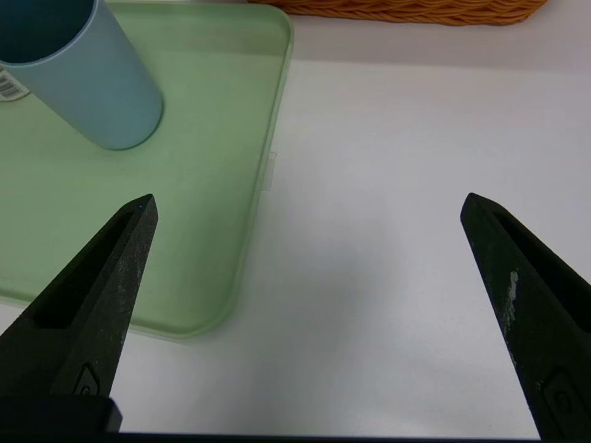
(1) Pixel (568, 220) vs the cup at pixel (74, 74): is the first one farther from the camera?
Solution: yes
(2) pixel (292, 71) or pixel (108, 341) nearer to camera
Solution: pixel (108, 341)
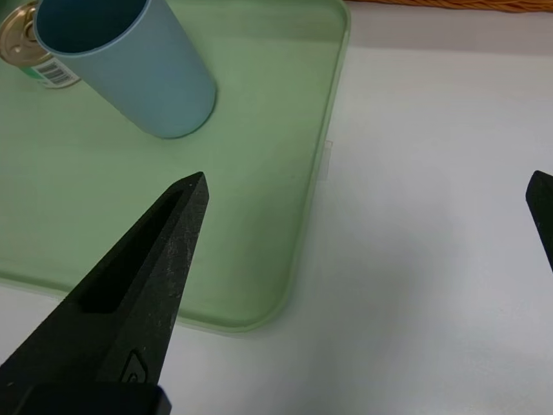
(3) Pixel (104, 174) vs the table at pixel (461, 181): is the first one farther from the camera?
Solution: yes
(4) the cup at pixel (126, 65) or the tin can at pixel (26, 46) nearer to camera
Solution: the cup
